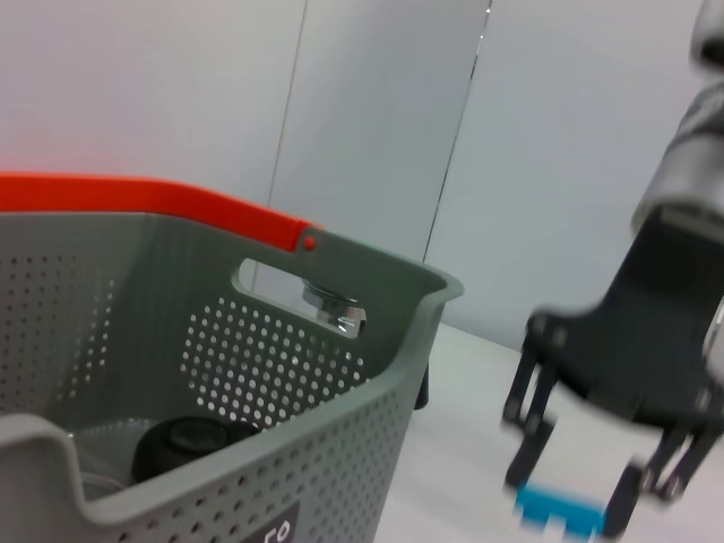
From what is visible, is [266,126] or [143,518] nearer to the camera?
[143,518]

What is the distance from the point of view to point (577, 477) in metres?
0.621

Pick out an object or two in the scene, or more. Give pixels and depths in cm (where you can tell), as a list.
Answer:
- blue block (558, 511)
- orange handle clip (148, 204): 48.8 cm
- bin wall (338, 431): 30.2 cm

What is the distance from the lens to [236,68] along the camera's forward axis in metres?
0.563

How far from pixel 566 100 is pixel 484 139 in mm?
115

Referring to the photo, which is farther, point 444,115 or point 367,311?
point 444,115

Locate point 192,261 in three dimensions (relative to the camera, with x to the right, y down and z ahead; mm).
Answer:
(-118, -10, 502)

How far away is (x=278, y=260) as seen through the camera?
1.557ft

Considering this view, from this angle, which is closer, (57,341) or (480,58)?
(57,341)

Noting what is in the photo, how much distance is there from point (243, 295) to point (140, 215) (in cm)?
9.1

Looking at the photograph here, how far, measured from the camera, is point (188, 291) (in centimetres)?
50.7

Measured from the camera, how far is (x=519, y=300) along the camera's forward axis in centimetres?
96.6

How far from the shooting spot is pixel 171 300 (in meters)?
0.508

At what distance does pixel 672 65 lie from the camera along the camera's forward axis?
840mm

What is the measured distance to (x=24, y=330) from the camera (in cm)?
44.4

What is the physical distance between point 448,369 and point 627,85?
0.419 metres

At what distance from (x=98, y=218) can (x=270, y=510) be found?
0.267 metres

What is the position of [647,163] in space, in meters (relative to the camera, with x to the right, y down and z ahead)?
(0.366, -0.141, 0.870)
